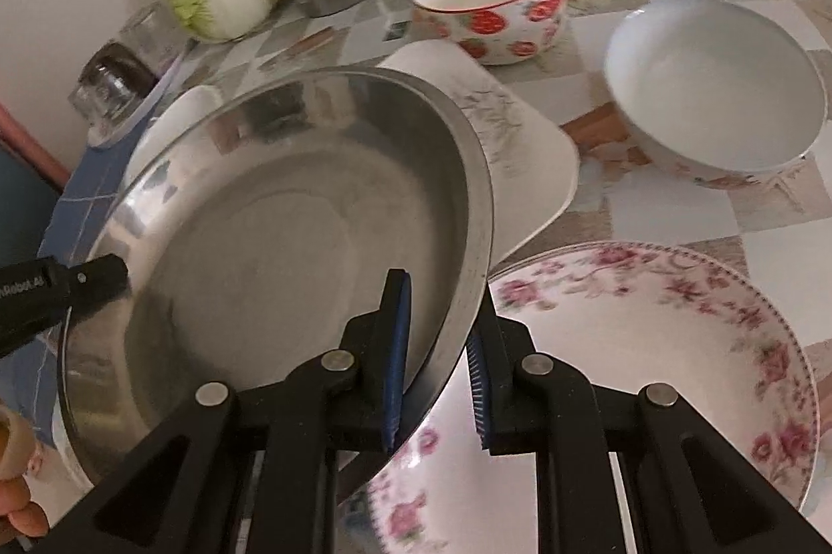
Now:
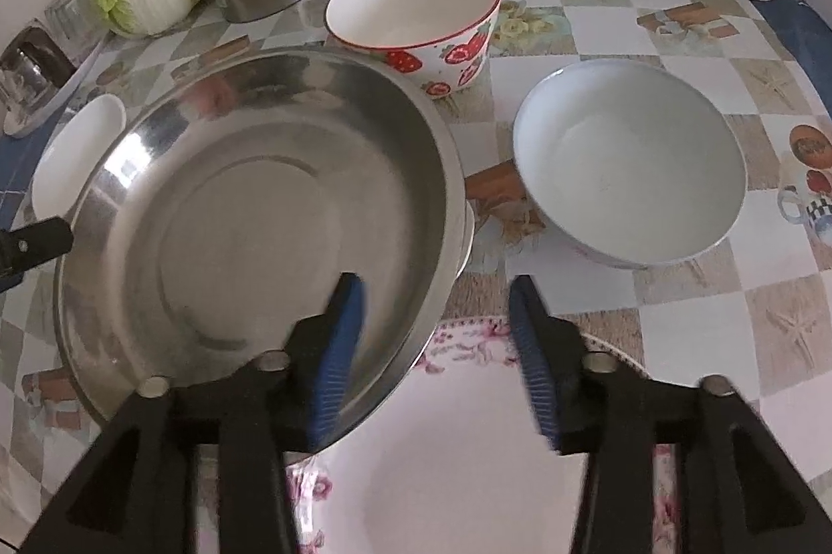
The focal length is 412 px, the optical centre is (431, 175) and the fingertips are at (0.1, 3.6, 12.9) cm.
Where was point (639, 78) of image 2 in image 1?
[714, 12]
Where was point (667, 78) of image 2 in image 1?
[739, 11]
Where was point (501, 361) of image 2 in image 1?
[611, 292]
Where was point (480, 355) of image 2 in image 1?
[592, 286]
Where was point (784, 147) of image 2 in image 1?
out of view
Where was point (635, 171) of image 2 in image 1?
[722, 101]
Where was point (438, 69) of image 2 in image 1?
[522, 28]
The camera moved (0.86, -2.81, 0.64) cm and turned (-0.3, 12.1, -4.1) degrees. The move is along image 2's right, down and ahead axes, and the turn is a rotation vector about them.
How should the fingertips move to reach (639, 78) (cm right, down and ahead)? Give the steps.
In image 1: (714, 12)
Lens distortion: too large to triangulate
Estimated depth ≈ 19.5 cm
Right of the camera ≈ 11.1 cm
Down from the camera ≈ -5.2 cm
From the fingertips = (right, down, depth) − fingertips = (11.1, -5.2, 19.5) − (0.1, 3.6, 12.9) = (11.0, -8.8, 6.6) cm
Between the fingers? no
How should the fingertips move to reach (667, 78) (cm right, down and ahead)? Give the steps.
In image 1: (739, 11)
Lens distortion: too large to triangulate
Estimated depth ≈ 18.8 cm
Right of the camera ≈ 12.5 cm
Down from the camera ≈ -5.1 cm
From the fingertips = (right, down, depth) − fingertips = (12.5, -5.1, 18.8) − (0.1, 3.6, 12.9) = (12.4, -8.7, 5.9) cm
Between the fingers? no
